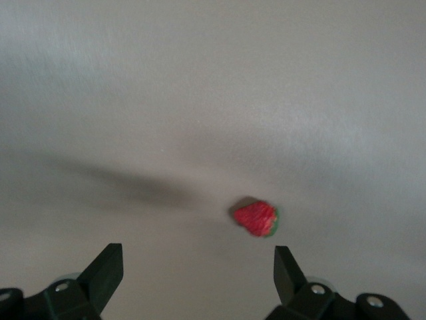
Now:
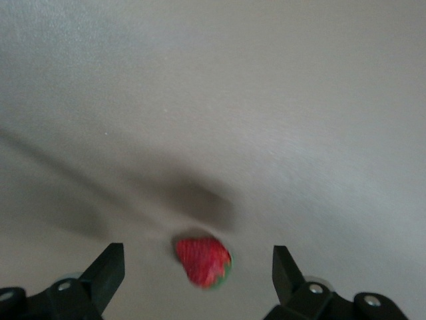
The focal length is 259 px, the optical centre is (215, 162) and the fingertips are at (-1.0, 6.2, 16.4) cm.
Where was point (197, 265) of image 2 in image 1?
[253, 222]
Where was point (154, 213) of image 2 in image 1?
[212, 190]
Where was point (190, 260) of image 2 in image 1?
[246, 220]
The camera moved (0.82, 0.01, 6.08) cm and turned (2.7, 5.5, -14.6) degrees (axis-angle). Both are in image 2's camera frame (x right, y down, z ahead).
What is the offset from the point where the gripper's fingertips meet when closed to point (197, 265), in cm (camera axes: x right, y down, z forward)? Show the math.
In image 1: (253, 222)
Lens distortion: small
Without the rotation = (253, 222) rotated by (-2.7, -5.5, 14.6) degrees = (211, 239)
Disparity in y = 239 - 265 = -26 px
Pixels from centre = 239 - 162 = 77 px
Depth = (focal length * move down - pixels from centre * move ahead) / disparity = (259 * 0.01 - 77 * 6.08) / (-26) = (2.59 - 468.16) / (-26) = -465.57 / (-26) = 17.9 cm
Right of the camera = (x - centre x) * depth / focal length = (197 - 215) * 17.9 / 259 = -1.2 cm
Down from the camera = (y - centre y) * depth / focal length = (265 - 162) * 17.9 / 259 = 7.1 cm
From the fingertips = (right, down, depth) - fingertips = (-1.2, 7.1, 17.9) - (-1.0, 6.2, 16.4) = (-0.2, 0.9, 1.5) cm
Between the fingers? maybe
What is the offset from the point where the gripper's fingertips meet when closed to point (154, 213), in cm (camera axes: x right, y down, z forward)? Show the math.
In image 1: (212, 190)
Lens distortion: small
Without the rotation = (212, 190) rotated by (-2.7, -5.5, 14.6) degrees = (179, 198)
Disparity in x = 179 - 154 = 25 px
Pixels from centre = 179 - 215 = -36 px
Depth = (focal length * move right - pixels from centre * move ahead) / disparity = (259 * 0.82 - (-36) * 6.08) / 25 = (212.38 - (-218.88)) / 25 = 431.26 / 25 = 17.3 cm
Right of the camera = (x - centre x) * depth / focal length = (154 - 215) * 17.3 / 259 = -4.1 cm
Down from the camera = (y - centre y) * depth / focal length = (213 - 162) * 17.3 / 259 = 3.4 cm
From the fingertips = (right, down, depth) - fingertips = (-4.1, 3.4, 17.3) - (-1.0, 6.2, 16.4) = (-3.1, -2.8, 0.9) cm
Between the fingers? no
